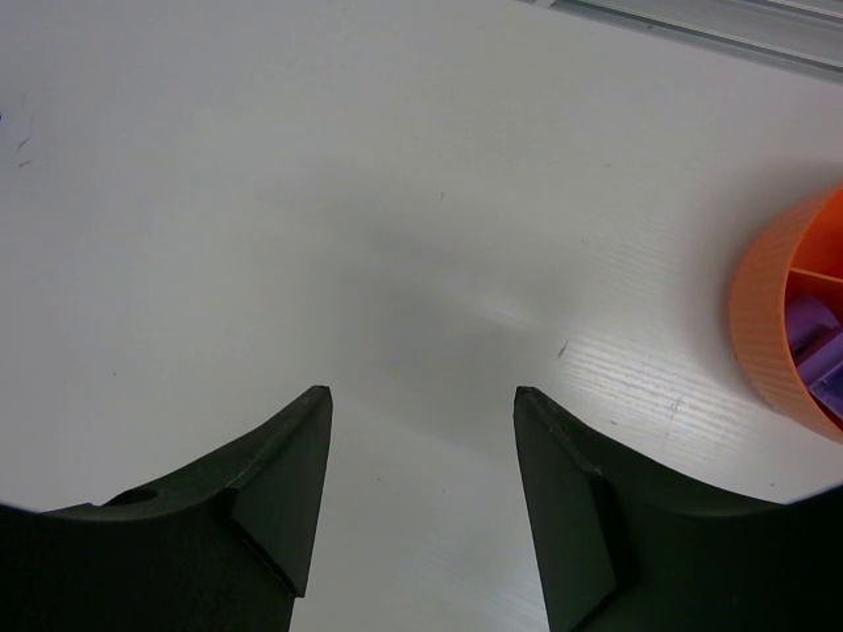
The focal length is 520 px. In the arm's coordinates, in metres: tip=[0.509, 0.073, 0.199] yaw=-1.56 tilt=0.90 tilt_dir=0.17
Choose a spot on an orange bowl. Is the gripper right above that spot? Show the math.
Orange bowl: pixel (792, 240)
Where the gripper would land: (488, 362)
Error right in the image ~ 0.152 m
Error up in the image ~ 0.061 m
Image right, in the arm's axes = (cos(yaw), sin(yaw)) = (cos(-1.56), sin(-1.56)) = (0.011, -1.000)
Image up, in the arm's axes = (-sin(yaw), cos(yaw)) = (1.000, 0.011)
Move = error right * image right + error up * image up = 0.152 * (0.011, -1.000) + 0.061 * (1.000, 0.011) = (0.063, -0.151) m
New position = tip + move = (0.509, 0.073) + (0.063, -0.151) = (0.572, -0.078) m
Distance to move = sqrt(0.063**2 + (-0.151)**2) = 0.164 m
Lined up (within 0.02 m)? 0.164 >= 0.02, so no
